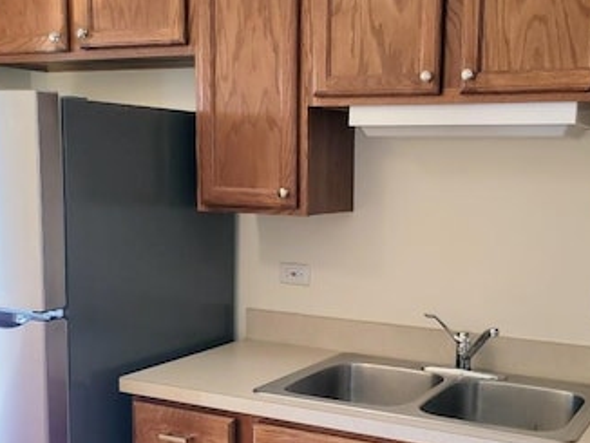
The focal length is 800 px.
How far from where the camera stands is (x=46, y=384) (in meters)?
2.08

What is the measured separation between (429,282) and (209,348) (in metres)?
0.77

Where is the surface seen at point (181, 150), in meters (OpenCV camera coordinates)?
(-0.34, -0.21, 2.51)

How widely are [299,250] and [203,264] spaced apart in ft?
1.05

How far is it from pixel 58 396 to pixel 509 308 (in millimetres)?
1280

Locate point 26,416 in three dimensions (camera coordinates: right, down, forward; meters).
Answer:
(-0.69, 0.51, 2.11)

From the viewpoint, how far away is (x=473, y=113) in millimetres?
2073

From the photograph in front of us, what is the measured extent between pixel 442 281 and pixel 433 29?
766mm

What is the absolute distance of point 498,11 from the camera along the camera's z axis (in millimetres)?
2003

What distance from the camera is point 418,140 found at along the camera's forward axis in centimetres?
245

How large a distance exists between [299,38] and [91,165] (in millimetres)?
670

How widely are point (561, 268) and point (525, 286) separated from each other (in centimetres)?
12

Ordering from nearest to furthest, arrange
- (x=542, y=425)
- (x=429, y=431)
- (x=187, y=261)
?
(x=429, y=431) → (x=542, y=425) → (x=187, y=261)

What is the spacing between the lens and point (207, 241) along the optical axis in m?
2.65

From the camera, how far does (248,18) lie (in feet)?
7.77

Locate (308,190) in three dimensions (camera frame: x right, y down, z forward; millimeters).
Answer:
(41, -87, 2346)

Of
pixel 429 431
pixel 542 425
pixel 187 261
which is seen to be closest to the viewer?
pixel 429 431

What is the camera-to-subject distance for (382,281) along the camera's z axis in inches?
100

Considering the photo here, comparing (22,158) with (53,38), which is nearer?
(22,158)

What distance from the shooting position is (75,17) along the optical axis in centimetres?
271

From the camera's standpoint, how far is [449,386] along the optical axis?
221 centimetres

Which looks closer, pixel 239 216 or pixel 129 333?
pixel 129 333

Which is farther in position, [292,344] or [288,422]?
[292,344]
